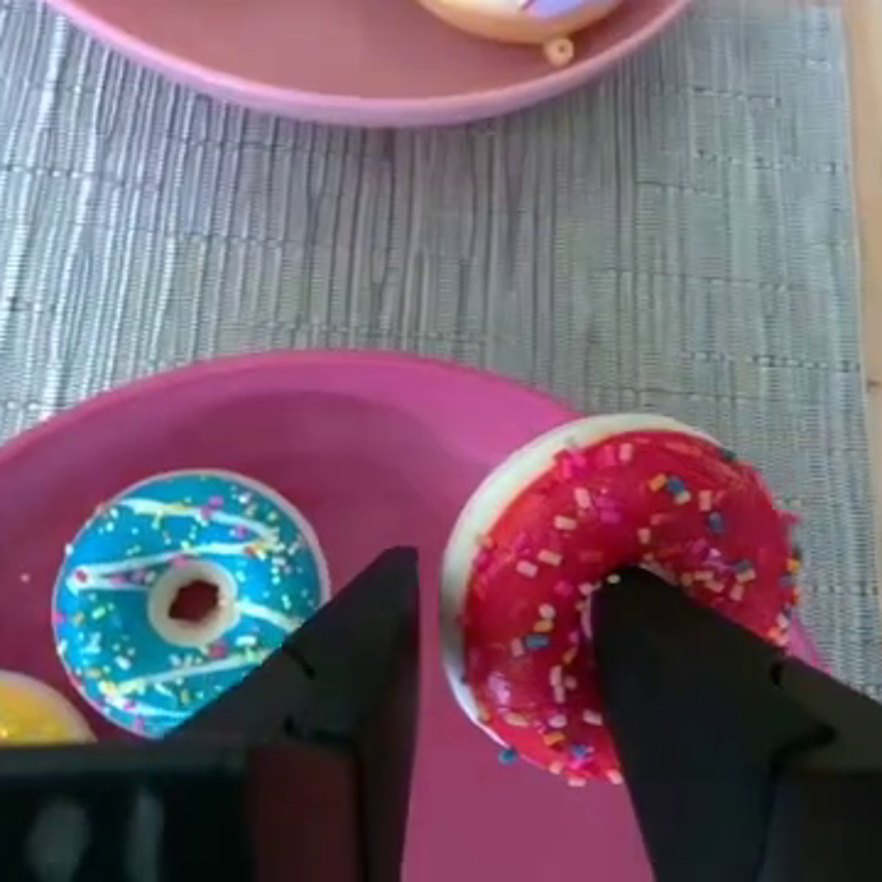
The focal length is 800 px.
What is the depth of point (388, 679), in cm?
7.0
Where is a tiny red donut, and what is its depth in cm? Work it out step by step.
Position in the image: (621, 491)
Endpoints: (462, 703), (748, 468)
Apparent size = √((748 - 462)² + (703 - 468)²) = 370 px
Physical size ≈ 4.7 cm
Depth = focal length × physical size / apparent size = 800 × 4.7 / 370 = 10.2 cm
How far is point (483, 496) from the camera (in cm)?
9.9
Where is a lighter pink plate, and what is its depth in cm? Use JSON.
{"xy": [358, 62], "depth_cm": 18.7}
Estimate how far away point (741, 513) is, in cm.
9.9
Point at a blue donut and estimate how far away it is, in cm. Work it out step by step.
Position in the image: (197, 530)
Endpoints: (72, 679), (282, 498)
Apparent size = √((282 - 72)² + (679 - 498)²) = 277 px
Physical size ≈ 4.7 cm
Depth = focal length × physical size / apparent size = 800 × 4.7 / 277 = 13.6 cm
